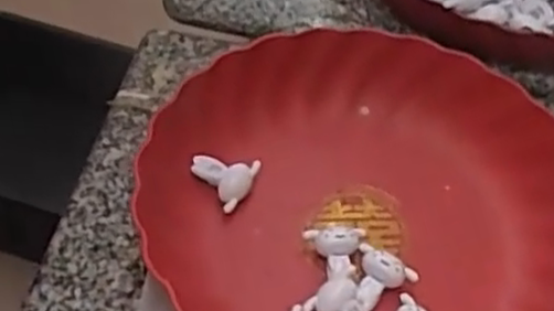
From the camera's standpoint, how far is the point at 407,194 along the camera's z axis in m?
0.497

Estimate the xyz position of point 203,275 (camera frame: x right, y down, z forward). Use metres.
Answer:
(-0.040, 0.065, 0.435)

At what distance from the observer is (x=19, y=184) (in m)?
1.203

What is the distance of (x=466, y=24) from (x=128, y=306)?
286mm

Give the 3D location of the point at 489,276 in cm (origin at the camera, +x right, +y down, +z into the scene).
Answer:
(11.9, 6.8, 44.5)

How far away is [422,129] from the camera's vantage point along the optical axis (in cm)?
51.0

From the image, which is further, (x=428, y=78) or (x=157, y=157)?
(x=428, y=78)

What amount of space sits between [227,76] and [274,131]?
4.5 centimetres

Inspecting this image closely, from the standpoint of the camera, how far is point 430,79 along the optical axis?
51.2 centimetres

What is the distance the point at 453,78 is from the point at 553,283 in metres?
0.149

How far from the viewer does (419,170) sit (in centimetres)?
50.1

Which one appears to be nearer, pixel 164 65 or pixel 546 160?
pixel 546 160

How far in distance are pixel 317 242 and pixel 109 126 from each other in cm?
15.4

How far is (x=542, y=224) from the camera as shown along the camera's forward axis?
454mm

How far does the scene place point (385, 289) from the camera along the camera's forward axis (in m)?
0.425

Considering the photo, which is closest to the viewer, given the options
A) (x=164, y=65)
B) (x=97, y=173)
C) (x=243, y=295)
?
(x=243, y=295)

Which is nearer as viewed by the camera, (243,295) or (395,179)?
(243,295)

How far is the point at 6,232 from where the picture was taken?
1273 mm

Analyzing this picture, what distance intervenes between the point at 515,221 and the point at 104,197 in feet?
0.789

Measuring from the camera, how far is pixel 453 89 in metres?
0.507

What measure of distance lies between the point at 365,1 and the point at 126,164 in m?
0.231

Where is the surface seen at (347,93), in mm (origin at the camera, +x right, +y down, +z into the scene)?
(45, -40, 515)

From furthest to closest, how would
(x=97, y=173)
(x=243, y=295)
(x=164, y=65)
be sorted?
(x=164, y=65) → (x=97, y=173) → (x=243, y=295)
